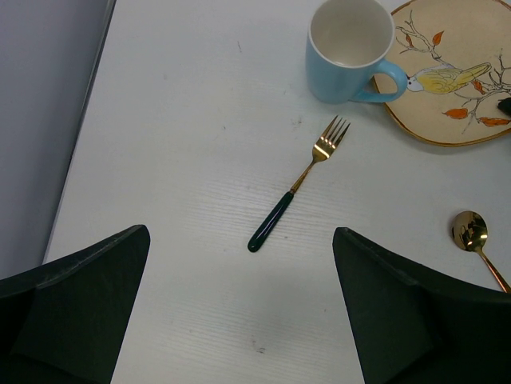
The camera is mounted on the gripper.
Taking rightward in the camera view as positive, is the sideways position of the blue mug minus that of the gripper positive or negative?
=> Positive.
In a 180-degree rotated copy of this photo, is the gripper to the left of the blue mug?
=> No.
